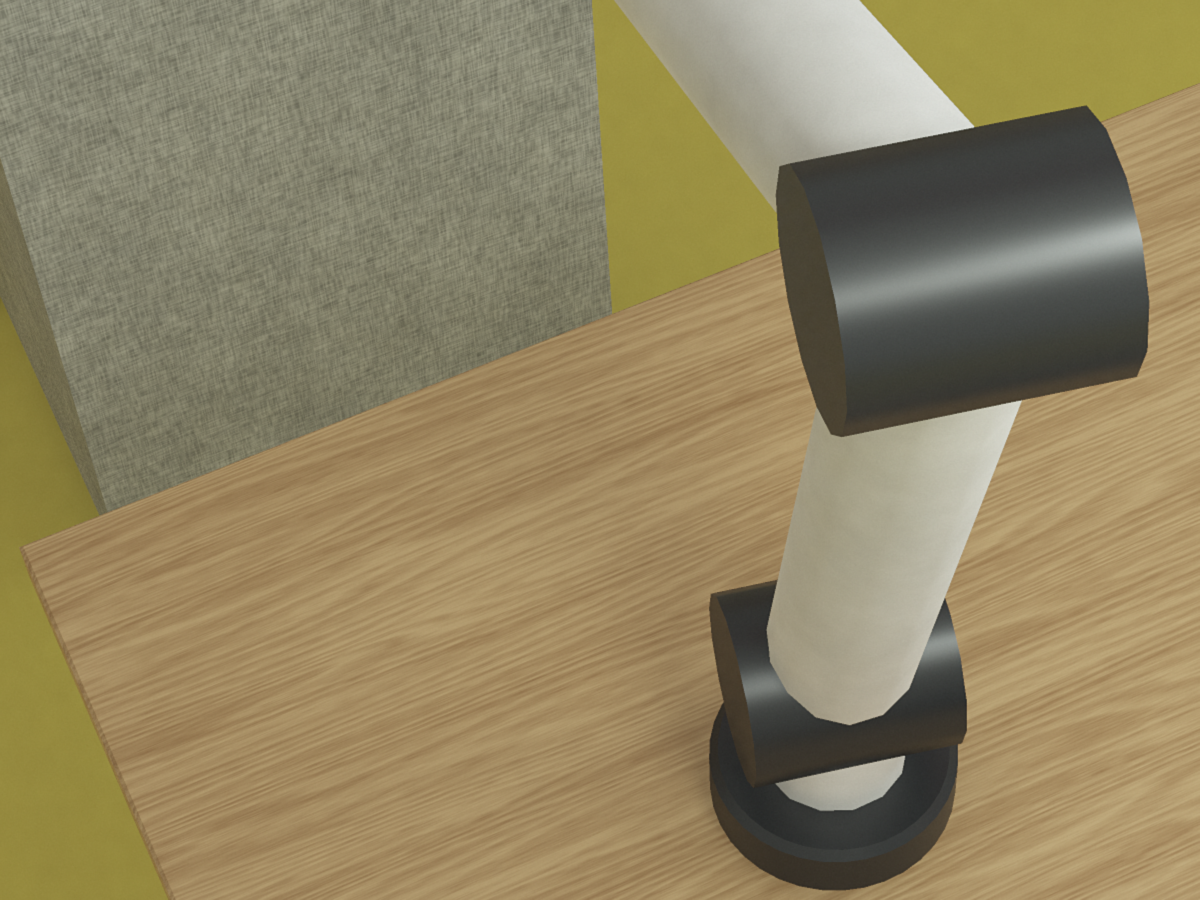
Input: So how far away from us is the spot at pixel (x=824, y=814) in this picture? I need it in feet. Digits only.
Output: 4.6
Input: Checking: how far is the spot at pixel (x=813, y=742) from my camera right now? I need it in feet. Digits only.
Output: 4.4
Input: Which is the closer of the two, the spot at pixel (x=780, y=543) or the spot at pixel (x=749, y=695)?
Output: spot at pixel (x=749, y=695)
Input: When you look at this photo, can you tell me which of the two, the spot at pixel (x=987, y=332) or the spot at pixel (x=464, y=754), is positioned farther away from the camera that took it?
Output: spot at pixel (x=464, y=754)
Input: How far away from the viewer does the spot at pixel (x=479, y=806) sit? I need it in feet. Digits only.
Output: 4.8
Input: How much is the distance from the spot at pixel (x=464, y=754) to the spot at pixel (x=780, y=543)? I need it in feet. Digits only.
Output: 0.6
